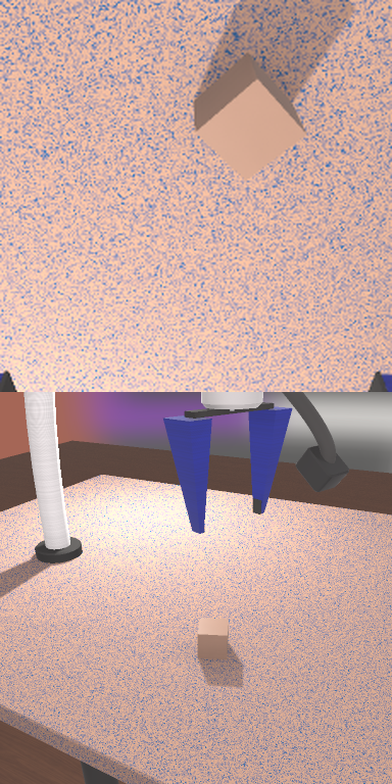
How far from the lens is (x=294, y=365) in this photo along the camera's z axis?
400 mm

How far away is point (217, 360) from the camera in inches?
15.52

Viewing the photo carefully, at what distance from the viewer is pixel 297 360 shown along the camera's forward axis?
0.396m

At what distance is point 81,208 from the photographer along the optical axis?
0.305 metres

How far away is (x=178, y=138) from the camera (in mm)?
279

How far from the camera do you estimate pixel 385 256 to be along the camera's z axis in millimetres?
334

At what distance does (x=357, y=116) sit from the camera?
0.900 ft
